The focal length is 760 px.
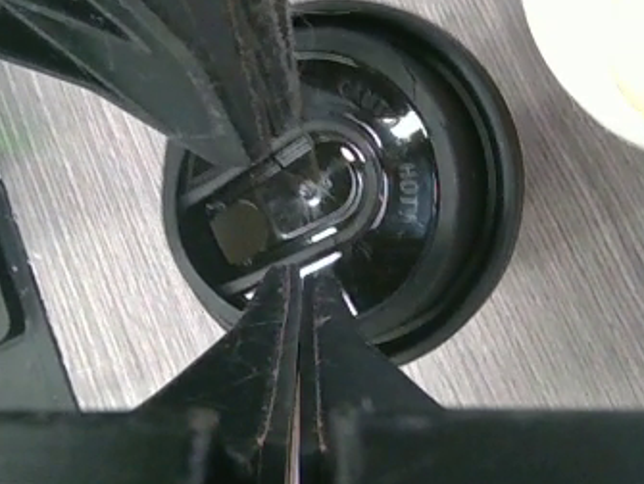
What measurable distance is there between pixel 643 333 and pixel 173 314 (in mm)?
174

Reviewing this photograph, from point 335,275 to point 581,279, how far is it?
11.5 cm

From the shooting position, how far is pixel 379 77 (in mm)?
160

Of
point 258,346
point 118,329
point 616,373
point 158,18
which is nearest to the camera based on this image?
point 158,18

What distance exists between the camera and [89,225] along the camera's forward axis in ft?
1.056

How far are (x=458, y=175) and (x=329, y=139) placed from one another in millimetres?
29

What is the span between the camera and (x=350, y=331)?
0.361 ft

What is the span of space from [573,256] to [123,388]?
18.8 cm

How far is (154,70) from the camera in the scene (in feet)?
0.351

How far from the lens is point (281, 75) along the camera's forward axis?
11.8 centimetres

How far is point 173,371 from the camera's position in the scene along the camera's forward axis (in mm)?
307

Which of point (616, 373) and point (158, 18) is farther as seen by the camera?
point (616, 373)

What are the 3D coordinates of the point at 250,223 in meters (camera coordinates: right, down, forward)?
(-0.016, -0.004, 0.169)

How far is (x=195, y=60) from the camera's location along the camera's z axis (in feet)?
0.306

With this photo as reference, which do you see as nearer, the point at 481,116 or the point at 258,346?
the point at 258,346

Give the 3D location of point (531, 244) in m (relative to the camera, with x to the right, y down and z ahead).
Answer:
(0.070, 0.001, 0.251)

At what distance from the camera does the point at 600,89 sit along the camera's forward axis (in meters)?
0.144

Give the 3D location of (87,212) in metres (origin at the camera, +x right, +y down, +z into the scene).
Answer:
(-0.101, -0.013, 0.322)

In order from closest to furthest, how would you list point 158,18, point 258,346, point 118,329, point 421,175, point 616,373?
point 158,18 < point 258,346 < point 421,175 < point 616,373 < point 118,329

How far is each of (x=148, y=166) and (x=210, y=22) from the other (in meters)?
0.227

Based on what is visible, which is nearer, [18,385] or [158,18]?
[158,18]

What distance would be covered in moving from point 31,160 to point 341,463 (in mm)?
327

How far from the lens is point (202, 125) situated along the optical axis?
0.381 ft
